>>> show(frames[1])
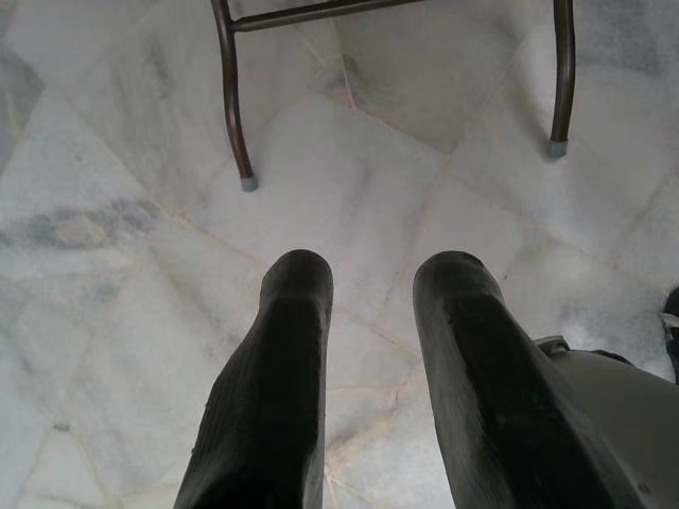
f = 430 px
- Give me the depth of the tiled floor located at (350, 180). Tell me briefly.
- It's roughly 26.6 inches from the lens.
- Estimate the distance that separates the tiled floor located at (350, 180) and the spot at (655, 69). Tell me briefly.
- Somewhere around 17.7 inches.
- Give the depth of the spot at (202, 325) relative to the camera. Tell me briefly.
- It's roughly 28.2 inches from the lens.
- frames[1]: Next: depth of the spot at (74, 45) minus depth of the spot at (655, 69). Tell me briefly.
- About 7.2 inches further away.
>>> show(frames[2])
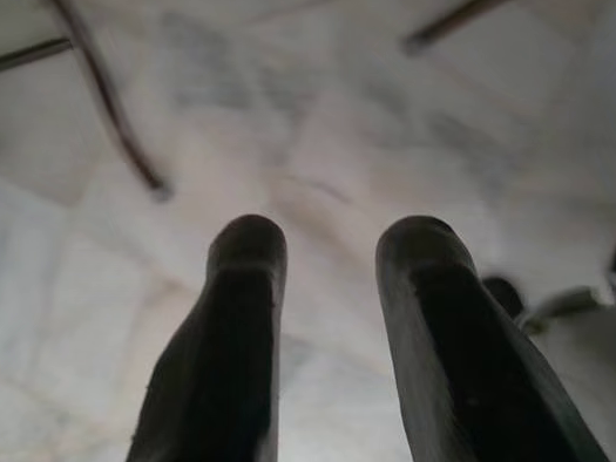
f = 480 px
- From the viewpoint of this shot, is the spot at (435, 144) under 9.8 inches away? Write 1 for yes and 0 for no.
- 0
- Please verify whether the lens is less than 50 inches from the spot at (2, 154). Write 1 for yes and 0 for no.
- 1
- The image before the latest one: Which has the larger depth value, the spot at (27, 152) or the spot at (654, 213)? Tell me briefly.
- It would be the spot at (27, 152).
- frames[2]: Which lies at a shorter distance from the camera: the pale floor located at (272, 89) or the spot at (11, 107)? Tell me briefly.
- The pale floor located at (272, 89) is nearer the lens.
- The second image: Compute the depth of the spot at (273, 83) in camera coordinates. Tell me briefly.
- That's 25.9 inches.
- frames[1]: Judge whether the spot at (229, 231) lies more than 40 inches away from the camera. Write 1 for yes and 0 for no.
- 0
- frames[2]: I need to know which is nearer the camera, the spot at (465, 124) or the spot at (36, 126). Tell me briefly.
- The spot at (465, 124).
